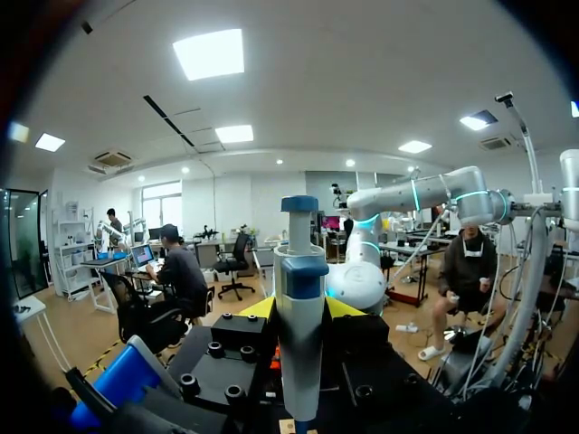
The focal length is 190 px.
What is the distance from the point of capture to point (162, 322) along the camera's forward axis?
813 millimetres

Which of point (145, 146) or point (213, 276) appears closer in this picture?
point (145, 146)

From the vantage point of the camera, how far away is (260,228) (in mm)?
5169

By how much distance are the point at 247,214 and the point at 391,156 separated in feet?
13.348

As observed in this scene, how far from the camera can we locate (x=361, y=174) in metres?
5.900

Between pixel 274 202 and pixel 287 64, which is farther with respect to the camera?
pixel 274 202

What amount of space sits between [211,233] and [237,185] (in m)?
1.609

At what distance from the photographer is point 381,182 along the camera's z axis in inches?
234.58

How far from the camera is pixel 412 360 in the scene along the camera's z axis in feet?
3.523

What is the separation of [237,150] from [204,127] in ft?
3.679

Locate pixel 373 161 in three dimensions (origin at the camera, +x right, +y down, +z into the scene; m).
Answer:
(1.980, -1.709, 4.603)

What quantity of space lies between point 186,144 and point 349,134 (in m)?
2.974

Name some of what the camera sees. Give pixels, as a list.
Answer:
- pipette [298, 312]

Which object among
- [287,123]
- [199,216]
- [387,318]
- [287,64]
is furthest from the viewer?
[199,216]

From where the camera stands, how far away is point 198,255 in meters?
3.522

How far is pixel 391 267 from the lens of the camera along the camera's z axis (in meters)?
3.827

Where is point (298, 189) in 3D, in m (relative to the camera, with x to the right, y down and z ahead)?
(0.025, -1.048, 5.433)

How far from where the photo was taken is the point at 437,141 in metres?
2.964
